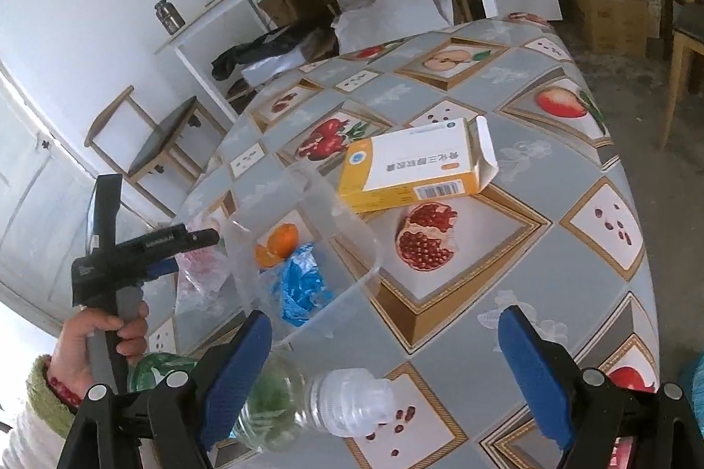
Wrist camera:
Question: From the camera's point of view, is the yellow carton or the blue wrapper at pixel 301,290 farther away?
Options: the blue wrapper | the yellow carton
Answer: the yellow carton

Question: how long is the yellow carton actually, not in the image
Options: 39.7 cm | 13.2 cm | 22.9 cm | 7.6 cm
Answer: 13.2 cm

